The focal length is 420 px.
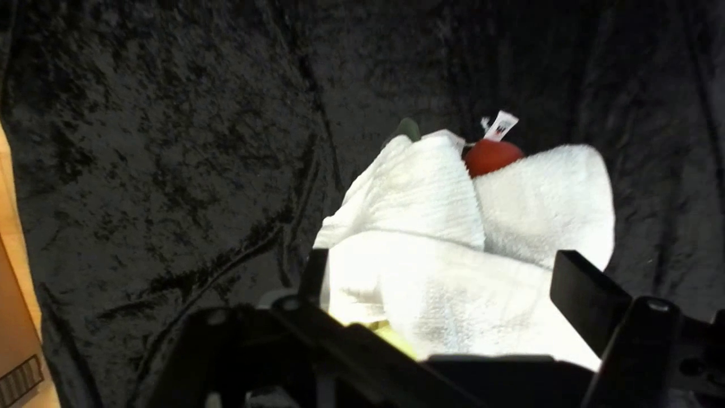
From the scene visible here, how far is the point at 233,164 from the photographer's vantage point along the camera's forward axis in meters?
0.433

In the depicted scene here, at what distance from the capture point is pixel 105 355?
0.508 metres

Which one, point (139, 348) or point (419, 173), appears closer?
point (419, 173)

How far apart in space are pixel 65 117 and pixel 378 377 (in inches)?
19.60

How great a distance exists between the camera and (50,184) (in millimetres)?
459

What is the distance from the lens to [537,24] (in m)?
0.365

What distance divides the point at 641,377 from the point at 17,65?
57.2 centimetres

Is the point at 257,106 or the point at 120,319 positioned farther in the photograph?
the point at 120,319

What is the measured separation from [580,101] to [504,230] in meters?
0.156

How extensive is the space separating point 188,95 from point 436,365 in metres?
0.409

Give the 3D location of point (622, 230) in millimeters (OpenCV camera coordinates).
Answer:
(250, 23, 403)

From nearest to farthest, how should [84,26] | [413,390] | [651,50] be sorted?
1. [413,390]
2. [651,50]
3. [84,26]

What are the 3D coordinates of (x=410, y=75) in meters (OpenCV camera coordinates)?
(0.043, -0.122, 0.389)

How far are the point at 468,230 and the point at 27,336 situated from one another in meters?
0.532

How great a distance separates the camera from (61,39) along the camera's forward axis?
0.420 m

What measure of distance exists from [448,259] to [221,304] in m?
0.291

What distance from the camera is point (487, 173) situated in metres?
0.346

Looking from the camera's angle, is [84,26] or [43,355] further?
[43,355]

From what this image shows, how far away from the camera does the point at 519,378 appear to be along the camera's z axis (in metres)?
0.089

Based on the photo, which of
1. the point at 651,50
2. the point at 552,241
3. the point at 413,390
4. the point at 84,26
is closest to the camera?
the point at 413,390

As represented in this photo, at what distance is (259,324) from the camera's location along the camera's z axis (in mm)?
114

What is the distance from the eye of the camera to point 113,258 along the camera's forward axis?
0.475 metres

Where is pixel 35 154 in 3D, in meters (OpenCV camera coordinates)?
(-0.357, -0.056, 0.452)
